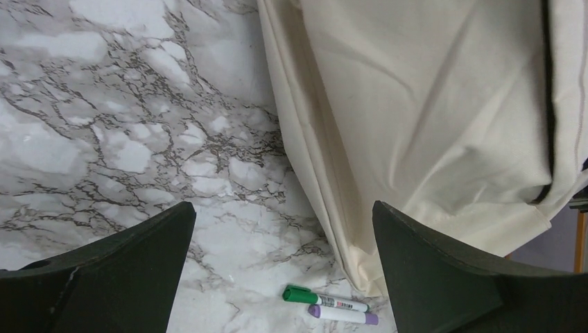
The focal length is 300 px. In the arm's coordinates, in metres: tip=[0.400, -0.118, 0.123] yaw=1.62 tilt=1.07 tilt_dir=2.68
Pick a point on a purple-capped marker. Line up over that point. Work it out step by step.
Purple-capped marker: pixel (343, 314)
Going straight down, the gripper lands at: (193, 194)
Error right in the image: about 0.169 m
Error up in the image: about -0.145 m
Image right, in the arm's axes = (cos(yaw), sin(yaw)) = (cos(1.62), sin(1.62)) = (-0.049, 0.999)
Image up, in the arm's axes = (-sin(yaw), cos(yaw)) = (-0.999, -0.049)
Move = error right * image right + error up * image up = 0.169 * (-0.049, 0.999) + (-0.145) * (-0.999, -0.049) = (0.137, 0.176) m
New position = tip + move = (0.400, -0.118) + (0.137, 0.176) = (0.537, 0.058) m
Distance to move = sqrt(0.137^2 + 0.176^2) = 0.223 m
Lined up before moving (within 0.02 m)? 0.223 >= 0.02, so no
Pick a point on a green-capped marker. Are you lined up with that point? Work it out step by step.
Green-capped marker: pixel (324, 298)
Going straight down, the gripper lands at: (193, 194)
Error right in the image: about 0.138 m
Error up in the image: about -0.118 m
Image right, in the arm's axes = (cos(yaw), sin(yaw)) = (cos(1.62), sin(1.62)) = (-0.049, 0.999)
Image up, in the arm's axes = (-sin(yaw), cos(yaw)) = (-0.999, -0.049)
Move = error right * image right + error up * image up = 0.138 * (-0.049, 0.999) + (-0.118) * (-0.999, -0.049) = (0.111, 0.144) m
New position = tip + move = (0.400, -0.118) + (0.111, 0.144) = (0.511, 0.026) m
Distance to move = sqrt(0.111^2 + 0.144^2) = 0.182 m
Lined up (within 0.02 m)? 0.182 >= 0.02, so no
